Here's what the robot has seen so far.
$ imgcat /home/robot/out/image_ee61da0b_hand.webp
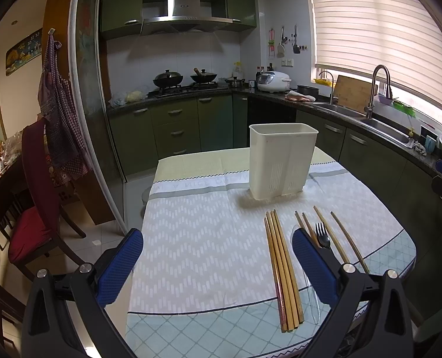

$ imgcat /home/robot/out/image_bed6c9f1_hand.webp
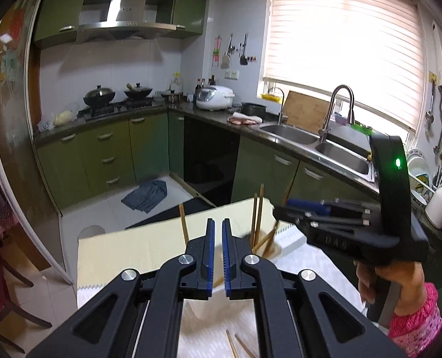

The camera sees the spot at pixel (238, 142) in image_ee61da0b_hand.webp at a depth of 2.030 m.
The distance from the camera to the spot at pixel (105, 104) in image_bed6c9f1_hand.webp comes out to 1.326 m.
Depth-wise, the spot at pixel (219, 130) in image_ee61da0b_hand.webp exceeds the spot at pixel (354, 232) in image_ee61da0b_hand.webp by 1.668 m.
